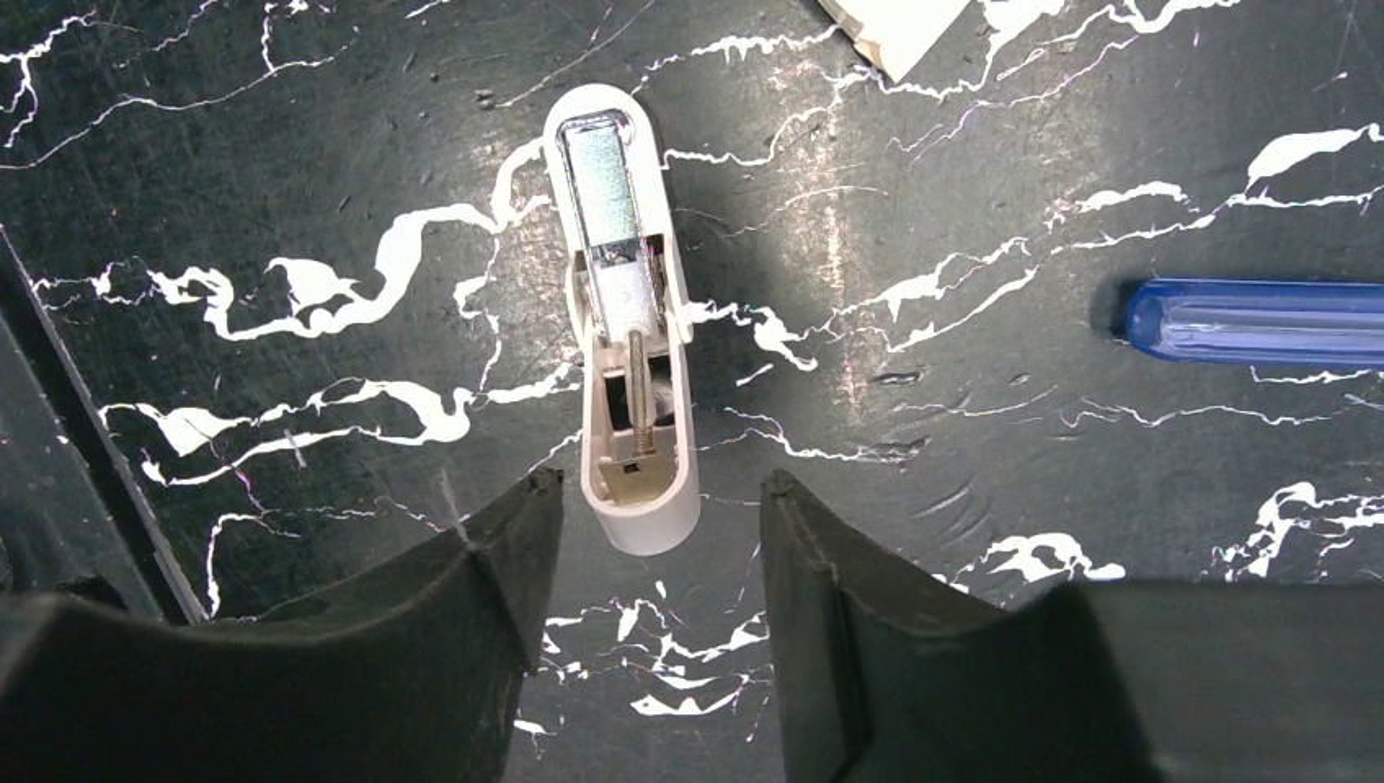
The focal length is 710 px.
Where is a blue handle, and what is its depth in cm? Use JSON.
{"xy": [1228, 322], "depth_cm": 17.3}
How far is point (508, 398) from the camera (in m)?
0.204
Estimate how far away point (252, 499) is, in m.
0.216
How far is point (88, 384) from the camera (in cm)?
20.7
